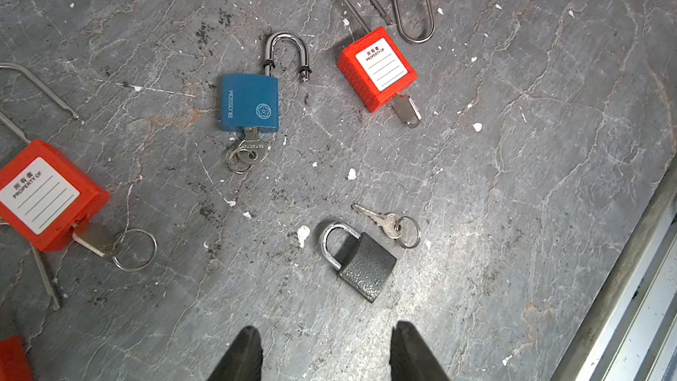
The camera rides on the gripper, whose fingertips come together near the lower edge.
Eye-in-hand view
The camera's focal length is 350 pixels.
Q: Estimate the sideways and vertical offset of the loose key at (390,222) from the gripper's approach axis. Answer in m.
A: right: 0.047 m, then down: 0.063 m
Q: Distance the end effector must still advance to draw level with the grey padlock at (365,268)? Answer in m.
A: 0.104 m
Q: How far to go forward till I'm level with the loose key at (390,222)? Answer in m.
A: 0.135 m
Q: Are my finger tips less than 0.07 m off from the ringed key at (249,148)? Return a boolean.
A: false
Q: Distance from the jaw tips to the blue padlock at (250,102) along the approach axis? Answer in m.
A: 0.155 m
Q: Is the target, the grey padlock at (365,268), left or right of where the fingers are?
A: right
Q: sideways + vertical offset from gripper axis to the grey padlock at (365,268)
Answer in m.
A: right: 0.027 m, then down: 0.073 m
